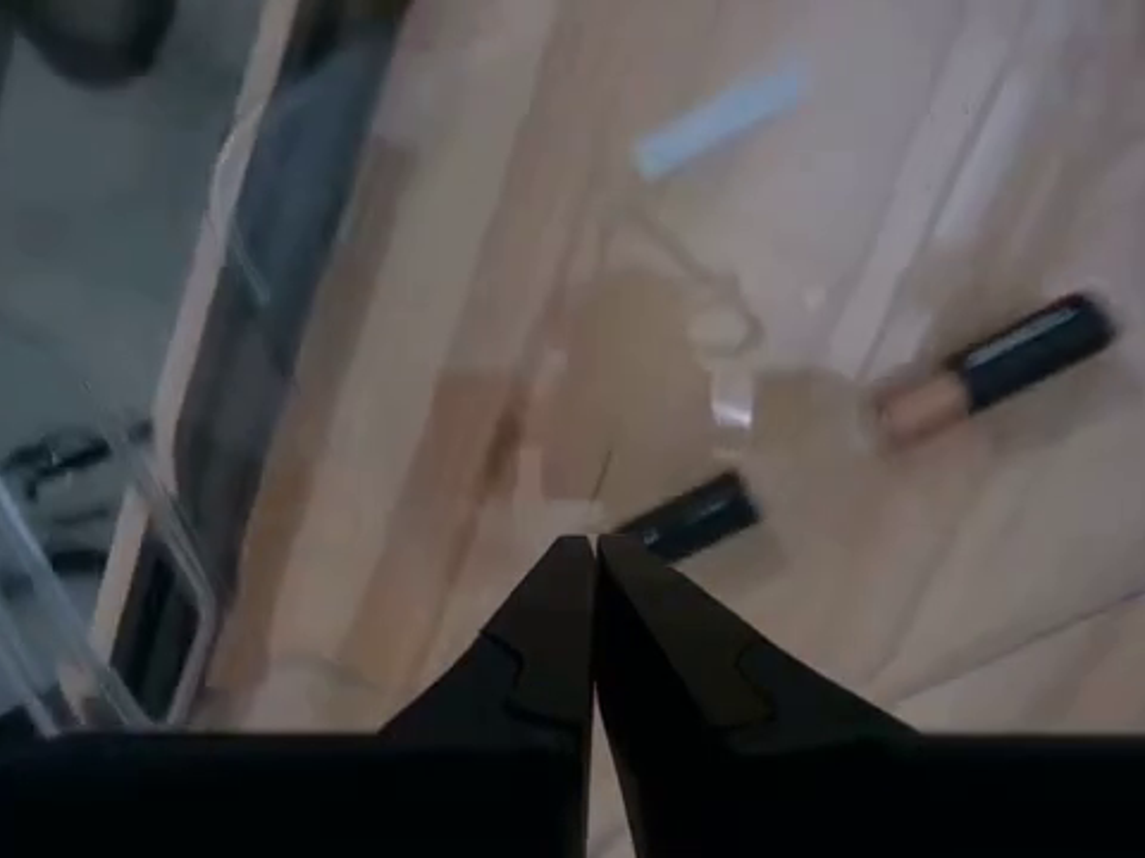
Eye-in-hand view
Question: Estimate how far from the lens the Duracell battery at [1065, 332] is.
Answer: Its depth is about 6.8 in.

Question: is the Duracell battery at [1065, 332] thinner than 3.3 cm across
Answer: yes

